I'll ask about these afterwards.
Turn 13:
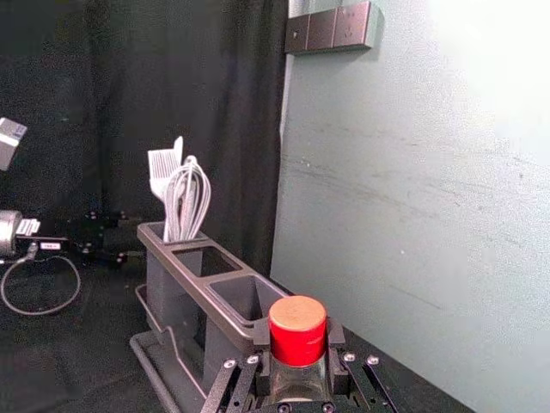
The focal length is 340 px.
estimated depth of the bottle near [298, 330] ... 13.6 cm
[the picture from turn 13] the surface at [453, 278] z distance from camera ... 67.4 cm
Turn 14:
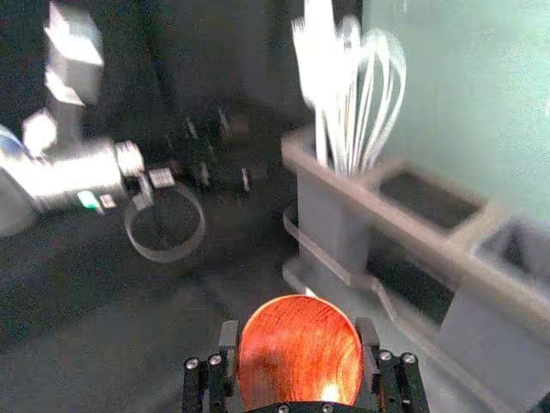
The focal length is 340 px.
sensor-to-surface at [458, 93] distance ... 69.8 cm
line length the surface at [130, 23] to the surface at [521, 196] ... 84.2 cm
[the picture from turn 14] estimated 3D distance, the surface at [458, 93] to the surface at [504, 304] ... 66.3 cm
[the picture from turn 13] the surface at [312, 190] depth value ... 93.9 cm
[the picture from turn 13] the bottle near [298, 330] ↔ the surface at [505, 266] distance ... 62.1 cm
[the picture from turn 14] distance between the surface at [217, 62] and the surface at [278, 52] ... 15.3 cm
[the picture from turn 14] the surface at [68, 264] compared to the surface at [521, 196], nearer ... the surface at [68, 264]
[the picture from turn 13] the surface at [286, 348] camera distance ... 14.0 cm
